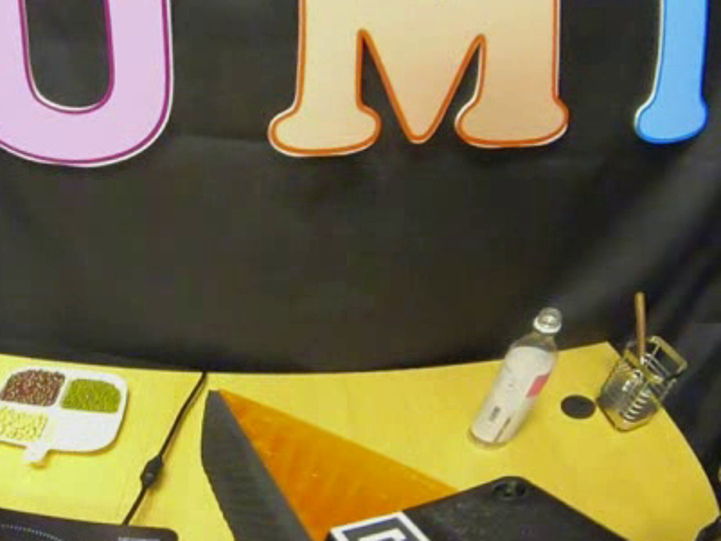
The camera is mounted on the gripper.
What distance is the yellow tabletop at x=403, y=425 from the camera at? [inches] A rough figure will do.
26 inches

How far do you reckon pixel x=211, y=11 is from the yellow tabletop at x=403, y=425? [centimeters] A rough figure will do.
55 centimeters

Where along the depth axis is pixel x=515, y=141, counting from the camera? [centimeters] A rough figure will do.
63 centimeters

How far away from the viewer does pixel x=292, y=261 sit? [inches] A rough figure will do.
26 inches

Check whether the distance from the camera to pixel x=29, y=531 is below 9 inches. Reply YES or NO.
NO

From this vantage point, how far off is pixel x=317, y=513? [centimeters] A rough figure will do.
11 centimeters

